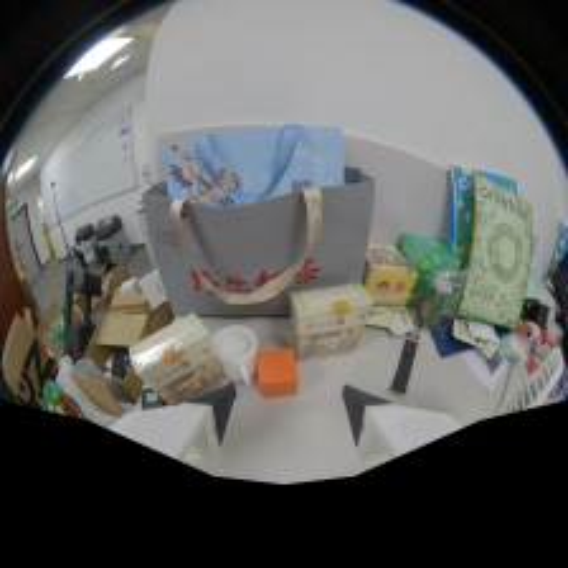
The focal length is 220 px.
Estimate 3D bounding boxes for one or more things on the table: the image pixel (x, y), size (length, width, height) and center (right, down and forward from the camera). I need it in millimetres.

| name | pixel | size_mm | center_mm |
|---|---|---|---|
| orange cube | [277, 376] | [50, 47, 52] | [-7, 126, 281] |
| beige cardboard box | [325, 323] | [100, 41, 115] | [60, 65, 305] |

